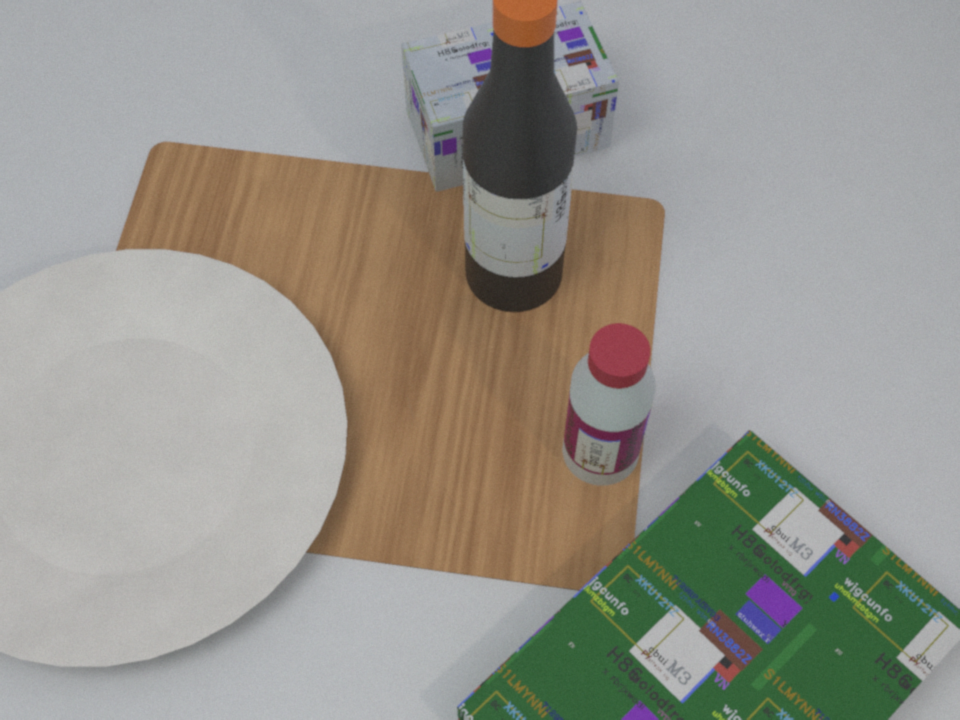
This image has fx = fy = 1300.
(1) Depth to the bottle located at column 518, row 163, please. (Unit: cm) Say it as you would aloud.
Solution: Sixty-six centimetres.
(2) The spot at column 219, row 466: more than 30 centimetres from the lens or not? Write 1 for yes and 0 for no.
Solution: 1
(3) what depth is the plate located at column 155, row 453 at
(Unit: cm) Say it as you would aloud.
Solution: Seventy-three centimetres.
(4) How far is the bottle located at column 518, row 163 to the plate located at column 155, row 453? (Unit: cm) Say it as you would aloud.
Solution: Twenty-six centimetres.
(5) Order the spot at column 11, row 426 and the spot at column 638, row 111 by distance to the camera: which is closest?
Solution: The spot at column 11, row 426.
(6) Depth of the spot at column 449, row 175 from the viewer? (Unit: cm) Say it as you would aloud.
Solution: Eighty-one centimetres.
